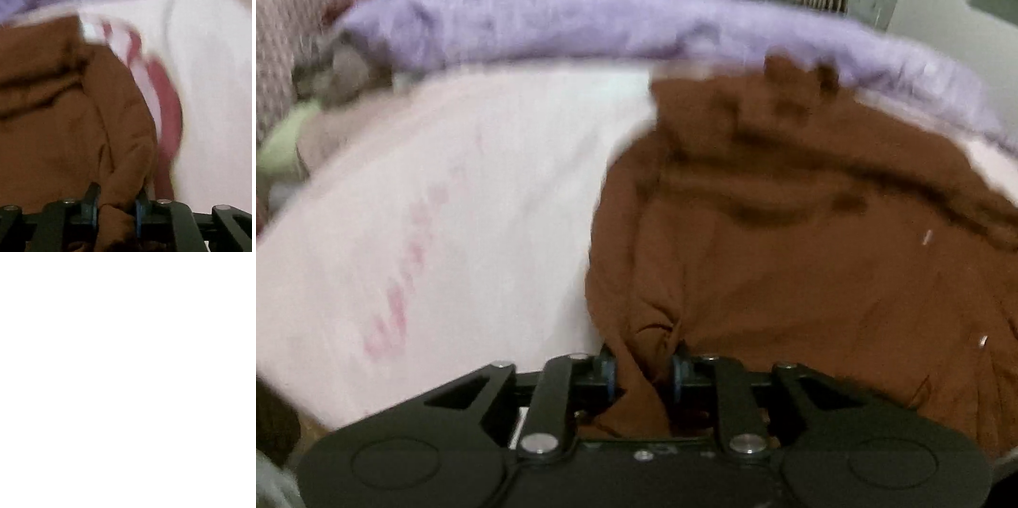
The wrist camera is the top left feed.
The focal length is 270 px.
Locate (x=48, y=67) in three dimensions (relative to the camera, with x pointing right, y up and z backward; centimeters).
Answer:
(-8.8, 6.7, -29.5)

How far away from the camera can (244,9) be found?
0.444 meters

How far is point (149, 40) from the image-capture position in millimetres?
389

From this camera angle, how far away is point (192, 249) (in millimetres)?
65

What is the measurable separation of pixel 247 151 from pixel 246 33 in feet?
0.796

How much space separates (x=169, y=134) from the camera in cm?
24.0

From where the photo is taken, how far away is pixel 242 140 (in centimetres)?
22.2

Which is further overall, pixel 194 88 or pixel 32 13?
pixel 32 13

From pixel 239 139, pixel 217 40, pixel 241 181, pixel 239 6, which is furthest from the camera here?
pixel 239 6

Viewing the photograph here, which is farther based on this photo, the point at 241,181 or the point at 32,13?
the point at 32,13

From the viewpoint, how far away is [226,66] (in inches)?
12.31

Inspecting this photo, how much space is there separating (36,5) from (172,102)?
1.620 ft

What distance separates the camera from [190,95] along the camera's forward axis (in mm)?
279

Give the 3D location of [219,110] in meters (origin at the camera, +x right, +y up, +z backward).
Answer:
(0.092, 0.015, -0.256)

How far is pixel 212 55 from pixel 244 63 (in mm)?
44

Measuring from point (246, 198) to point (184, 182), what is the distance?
0.160 ft

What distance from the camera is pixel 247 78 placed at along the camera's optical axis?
288 millimetres

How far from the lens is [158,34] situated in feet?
1.310

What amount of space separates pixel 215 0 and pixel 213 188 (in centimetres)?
43.9

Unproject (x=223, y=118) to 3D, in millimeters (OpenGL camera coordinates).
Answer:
(93, 8, -247)

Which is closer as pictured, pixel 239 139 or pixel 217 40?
pixel 239 139

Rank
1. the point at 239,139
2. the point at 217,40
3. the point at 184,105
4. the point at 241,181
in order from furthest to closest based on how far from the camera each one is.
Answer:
the point at 217,40
the point at 184,105
the point at 239,139
the point at 241,181

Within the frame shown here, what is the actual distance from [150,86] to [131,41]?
5.34 inches
